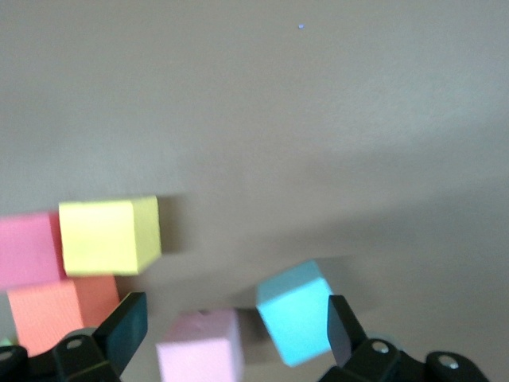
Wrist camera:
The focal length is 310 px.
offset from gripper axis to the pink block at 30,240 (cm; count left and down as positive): [+18.1, -1.5]
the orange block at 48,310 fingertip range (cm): 19.4
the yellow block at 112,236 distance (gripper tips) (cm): 14.5
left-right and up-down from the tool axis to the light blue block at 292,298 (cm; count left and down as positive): [-4.0, +3.3]
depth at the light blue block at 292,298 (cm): 25.7
